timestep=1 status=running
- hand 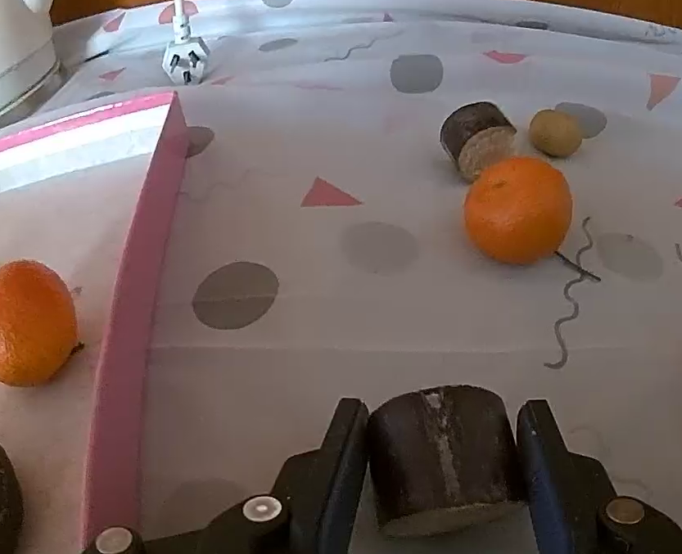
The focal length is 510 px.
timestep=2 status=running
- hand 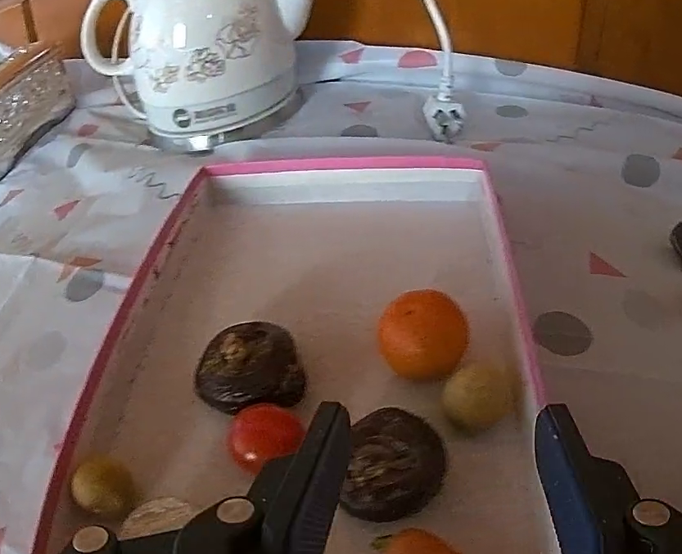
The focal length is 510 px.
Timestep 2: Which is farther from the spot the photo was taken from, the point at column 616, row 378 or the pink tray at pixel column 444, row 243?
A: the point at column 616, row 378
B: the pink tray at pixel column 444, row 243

B

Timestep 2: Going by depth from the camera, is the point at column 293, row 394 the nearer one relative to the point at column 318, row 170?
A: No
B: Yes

B

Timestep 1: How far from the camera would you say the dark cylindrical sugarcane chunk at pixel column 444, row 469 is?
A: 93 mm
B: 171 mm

A

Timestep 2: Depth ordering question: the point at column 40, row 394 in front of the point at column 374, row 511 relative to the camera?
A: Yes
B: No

B

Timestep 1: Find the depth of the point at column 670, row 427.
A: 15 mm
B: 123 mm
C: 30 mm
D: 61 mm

B

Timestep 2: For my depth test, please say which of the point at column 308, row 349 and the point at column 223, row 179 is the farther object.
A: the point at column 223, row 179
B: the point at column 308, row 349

A

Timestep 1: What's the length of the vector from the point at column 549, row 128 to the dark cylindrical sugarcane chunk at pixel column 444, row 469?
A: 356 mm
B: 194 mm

B

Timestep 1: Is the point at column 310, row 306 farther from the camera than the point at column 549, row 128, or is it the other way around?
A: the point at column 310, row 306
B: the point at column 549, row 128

B

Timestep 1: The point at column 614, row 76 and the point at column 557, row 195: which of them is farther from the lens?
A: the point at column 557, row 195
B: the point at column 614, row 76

B

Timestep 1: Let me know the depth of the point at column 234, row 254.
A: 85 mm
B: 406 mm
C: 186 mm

C

